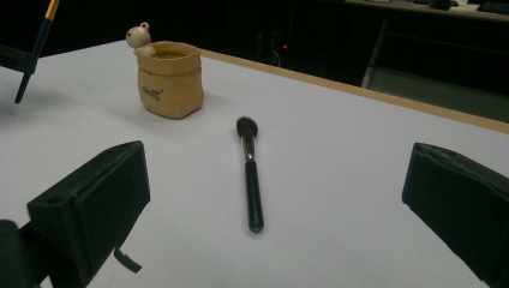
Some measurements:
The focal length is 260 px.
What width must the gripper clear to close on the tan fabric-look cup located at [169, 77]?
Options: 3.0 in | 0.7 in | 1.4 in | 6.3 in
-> 3.0 in
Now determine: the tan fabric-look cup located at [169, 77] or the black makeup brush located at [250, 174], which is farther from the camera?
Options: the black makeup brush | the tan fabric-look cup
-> the tan fabric-look cup
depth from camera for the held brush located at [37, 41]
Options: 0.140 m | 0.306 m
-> 0.306 m
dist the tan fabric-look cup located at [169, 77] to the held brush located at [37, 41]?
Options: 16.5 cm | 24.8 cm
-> 16.5 cm
